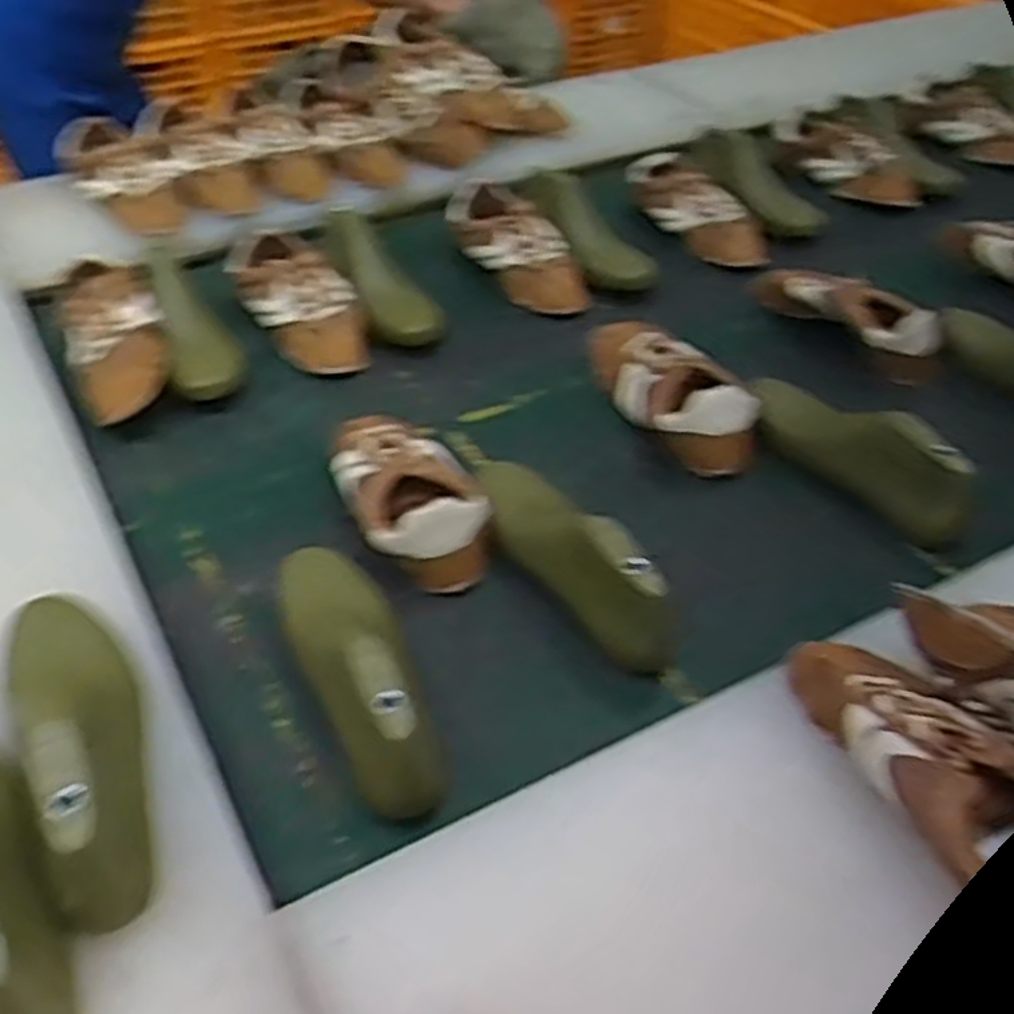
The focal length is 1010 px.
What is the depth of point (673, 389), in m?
0.969
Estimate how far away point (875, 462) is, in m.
0.891
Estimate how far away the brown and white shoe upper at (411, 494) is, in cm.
87.7
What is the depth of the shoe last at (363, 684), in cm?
72.0
